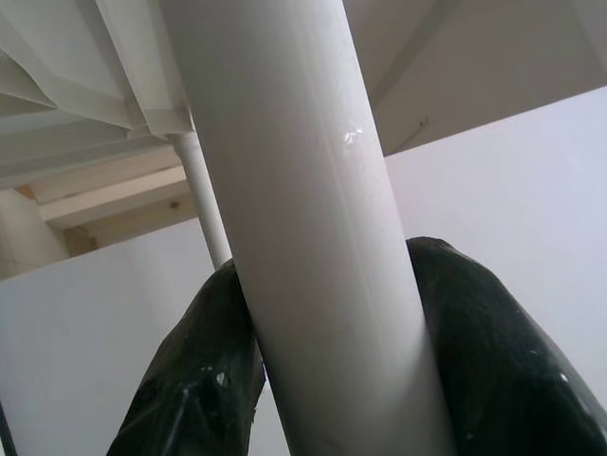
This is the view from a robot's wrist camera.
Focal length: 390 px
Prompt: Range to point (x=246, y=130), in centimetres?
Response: About 6.1cm

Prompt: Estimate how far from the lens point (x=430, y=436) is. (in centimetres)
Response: About 6.2cm

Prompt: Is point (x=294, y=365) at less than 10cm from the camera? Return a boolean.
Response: True

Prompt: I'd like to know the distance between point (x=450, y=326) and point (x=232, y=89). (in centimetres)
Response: About 5.1cm

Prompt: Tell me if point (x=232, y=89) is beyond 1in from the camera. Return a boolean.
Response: True

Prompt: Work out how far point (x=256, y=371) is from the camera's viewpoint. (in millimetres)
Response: About 70mm

